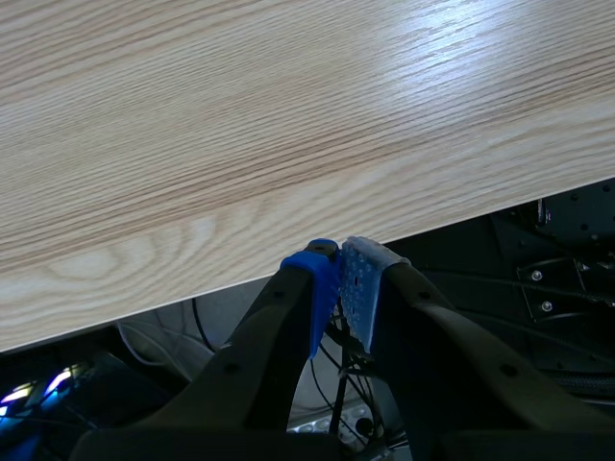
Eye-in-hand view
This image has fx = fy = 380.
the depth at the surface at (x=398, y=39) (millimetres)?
167 mm

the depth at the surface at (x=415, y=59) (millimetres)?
166 mm

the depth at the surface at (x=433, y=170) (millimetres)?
162 mm

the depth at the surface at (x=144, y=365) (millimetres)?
824 mm

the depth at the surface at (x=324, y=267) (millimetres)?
110 mm

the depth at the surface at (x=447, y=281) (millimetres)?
379 mm

